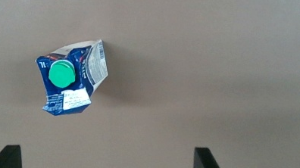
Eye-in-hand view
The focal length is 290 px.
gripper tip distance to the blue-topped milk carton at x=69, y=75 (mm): 203
